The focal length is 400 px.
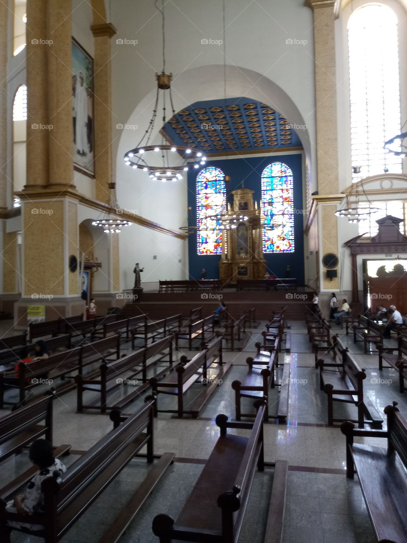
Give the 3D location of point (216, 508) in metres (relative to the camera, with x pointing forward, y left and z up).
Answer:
(2.61, -0.09, -1.56)

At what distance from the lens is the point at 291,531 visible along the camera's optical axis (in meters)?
2.81

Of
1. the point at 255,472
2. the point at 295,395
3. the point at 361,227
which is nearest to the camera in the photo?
the point at 255,472

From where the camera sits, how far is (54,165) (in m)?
13.6

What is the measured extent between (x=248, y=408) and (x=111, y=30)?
1723cm

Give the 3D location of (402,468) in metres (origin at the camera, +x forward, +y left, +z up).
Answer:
(3.06, -1.55, -1.53)

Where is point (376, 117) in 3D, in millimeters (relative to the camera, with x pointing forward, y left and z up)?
(16359, -7147, 6375)

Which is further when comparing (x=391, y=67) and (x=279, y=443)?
(x=391, y=67)

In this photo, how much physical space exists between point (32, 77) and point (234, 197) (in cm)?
1500

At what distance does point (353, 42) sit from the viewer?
1670 centimetres

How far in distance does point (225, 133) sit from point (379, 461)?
2332cm

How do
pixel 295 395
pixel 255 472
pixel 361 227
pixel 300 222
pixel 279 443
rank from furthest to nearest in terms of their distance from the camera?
pixel 300 222
pixel 361 227
pixel 295 395
pixel 279 443
pixel 255 472

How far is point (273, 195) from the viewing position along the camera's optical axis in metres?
26.9

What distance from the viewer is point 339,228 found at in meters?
15.3

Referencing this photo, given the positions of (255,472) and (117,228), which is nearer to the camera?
(255,472)

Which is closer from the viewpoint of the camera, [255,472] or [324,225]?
[255,472]

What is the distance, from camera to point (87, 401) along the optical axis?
5.84 m

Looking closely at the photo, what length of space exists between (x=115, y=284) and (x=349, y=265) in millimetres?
9732

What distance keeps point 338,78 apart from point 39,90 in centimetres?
1149

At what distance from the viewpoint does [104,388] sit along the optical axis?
5.20 meters

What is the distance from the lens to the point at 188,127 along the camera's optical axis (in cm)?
2328

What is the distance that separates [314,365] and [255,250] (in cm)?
1802

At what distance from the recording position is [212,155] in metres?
27.5
